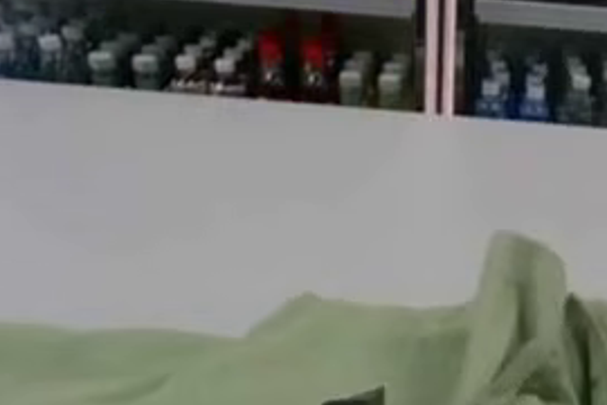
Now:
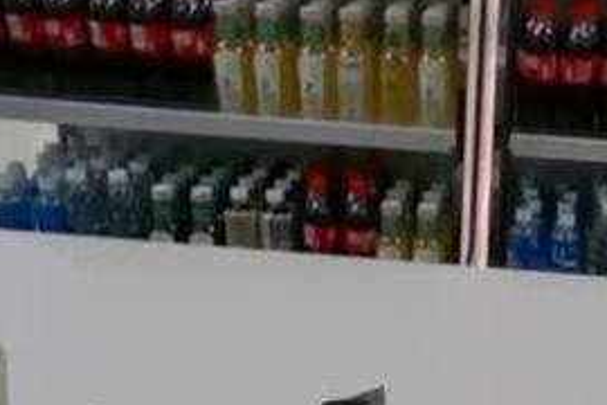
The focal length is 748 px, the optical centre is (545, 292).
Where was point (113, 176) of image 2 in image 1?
[45, 43]
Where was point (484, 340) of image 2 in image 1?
[437, 183]
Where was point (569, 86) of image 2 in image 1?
out of view
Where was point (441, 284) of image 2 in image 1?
[392, 130]
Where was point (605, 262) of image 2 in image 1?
hidden
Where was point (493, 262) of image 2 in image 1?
hidden
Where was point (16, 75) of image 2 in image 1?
out of view
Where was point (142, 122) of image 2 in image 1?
out of view
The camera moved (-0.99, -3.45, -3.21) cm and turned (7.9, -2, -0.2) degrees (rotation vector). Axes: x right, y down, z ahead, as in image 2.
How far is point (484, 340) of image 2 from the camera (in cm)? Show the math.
Same point in image 1: (437, 183)
Lens distortion: small
Corrected for the turn = (437, 183) rotated by (-7.9, 2, 0.2) degrees = (465, 287)
Shift in y = 287 - 340 = -53 px
Pixels from centre = 287 - 292 = -5 px
Depth = (focal length * move down - pixels from centre * move ahead) / shift = (748 * (-3.45) - (-5) * (-3.21)) / (-53) = (-2580.6 - 16.05) / (-53) = -2596.65 / (-53) = 49.0 cm
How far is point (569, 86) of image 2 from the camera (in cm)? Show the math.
Same point in image 1: out of view, so can't triangulate
Depth ≈ 134.0 cm
